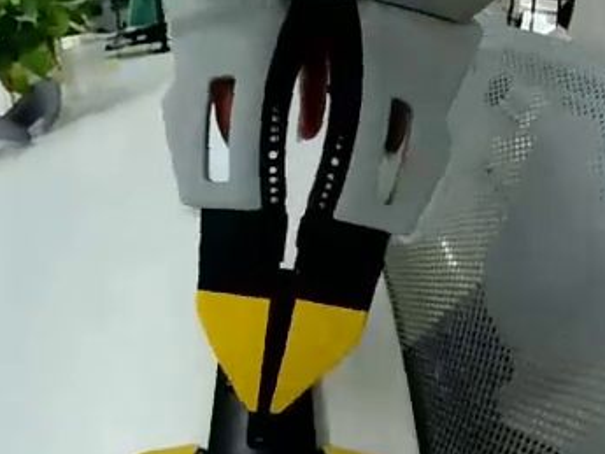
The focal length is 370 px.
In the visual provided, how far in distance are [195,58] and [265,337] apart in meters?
0.08

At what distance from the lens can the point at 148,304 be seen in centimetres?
18.5

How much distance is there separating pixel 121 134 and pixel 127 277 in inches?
11.94

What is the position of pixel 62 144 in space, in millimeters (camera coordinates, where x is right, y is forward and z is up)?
(-321, 419, 120)

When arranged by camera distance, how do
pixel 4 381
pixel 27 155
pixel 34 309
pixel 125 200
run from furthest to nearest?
pixel 27 155 → pixel 125 200 → pixel 34 309 → pixel 4 381

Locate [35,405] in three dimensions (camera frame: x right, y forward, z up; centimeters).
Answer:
(-12.3, 12.4, -8.1)

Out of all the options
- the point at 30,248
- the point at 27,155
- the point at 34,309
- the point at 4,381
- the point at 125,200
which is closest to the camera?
the point at 4,381

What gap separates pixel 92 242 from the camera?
231 millimetres

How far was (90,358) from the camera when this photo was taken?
0.15 m

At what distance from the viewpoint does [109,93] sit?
0.57 meters

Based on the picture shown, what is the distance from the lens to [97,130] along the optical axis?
45.6 centimetres

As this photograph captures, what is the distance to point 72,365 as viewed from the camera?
14.6 centimetres

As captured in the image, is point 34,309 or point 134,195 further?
point 134,195

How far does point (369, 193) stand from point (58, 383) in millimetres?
161

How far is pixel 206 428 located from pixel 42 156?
433mm

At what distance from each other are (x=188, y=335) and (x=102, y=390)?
5.0 cm

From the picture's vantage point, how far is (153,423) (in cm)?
12.7

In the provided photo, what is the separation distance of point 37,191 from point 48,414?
268mm

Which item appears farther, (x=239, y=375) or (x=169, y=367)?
(x=169, y=367)

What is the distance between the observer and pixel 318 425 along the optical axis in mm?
130

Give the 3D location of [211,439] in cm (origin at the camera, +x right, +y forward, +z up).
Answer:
(-3.2, 11.4, -7.6)

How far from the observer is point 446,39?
81 millimetres

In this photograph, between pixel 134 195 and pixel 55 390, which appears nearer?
pixel 55 390
